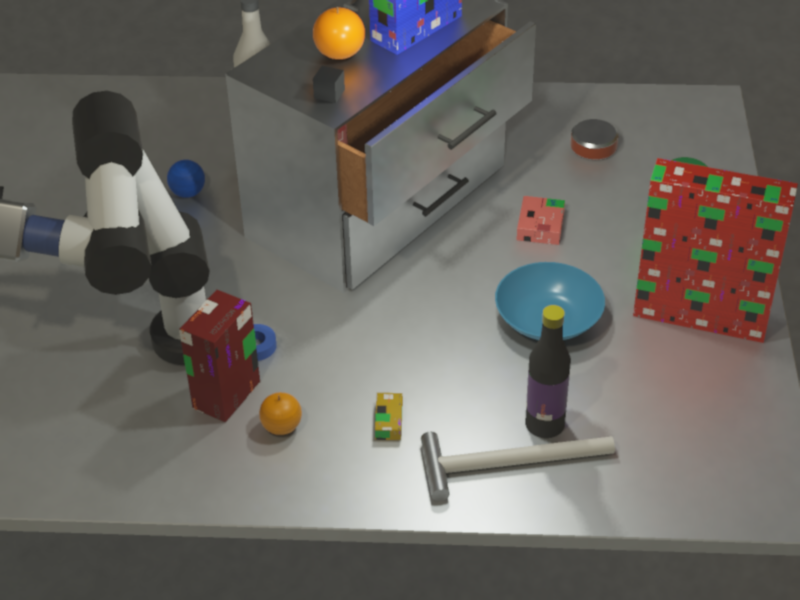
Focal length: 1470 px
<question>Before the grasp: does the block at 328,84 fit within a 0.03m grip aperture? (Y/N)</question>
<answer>N</answer>
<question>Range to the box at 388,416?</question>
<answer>2.19m</answer>
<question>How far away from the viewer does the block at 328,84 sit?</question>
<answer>2.21m</answer>
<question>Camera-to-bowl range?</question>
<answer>2.40m</answer>
